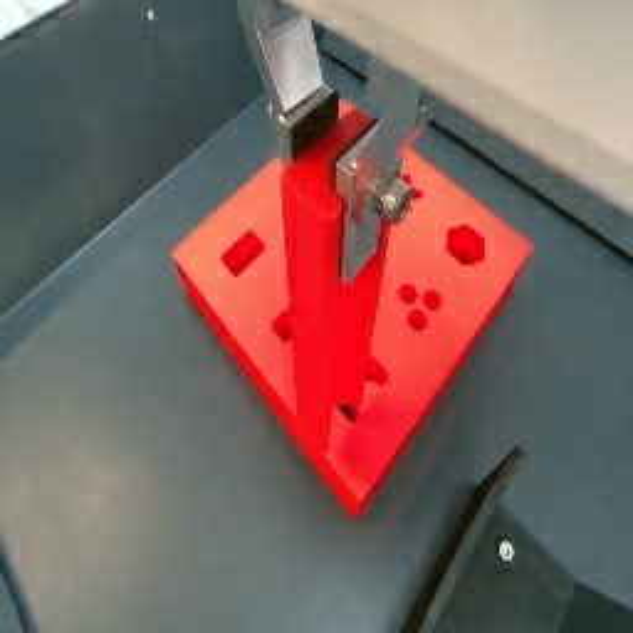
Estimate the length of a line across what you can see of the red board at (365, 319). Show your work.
True size ≈ 23.0 cm
Edge pixels: (222, 205), (447, 384)
Size in pixels = √((447 - 222)² + (384 - 205)²) = 288 px
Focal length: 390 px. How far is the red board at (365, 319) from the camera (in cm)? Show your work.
Distance from the camera = focal length × true size / size in pixels = 390 × 23.0 / 288 = 31.1 cm
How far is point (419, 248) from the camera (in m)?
0.337
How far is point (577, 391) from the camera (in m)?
0.330
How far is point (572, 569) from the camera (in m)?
0.276
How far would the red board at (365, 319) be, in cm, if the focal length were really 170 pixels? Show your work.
Distance from the camera = focal length × true size / size in pixels = 170 × 23.0 / 288 = 13.6 cm
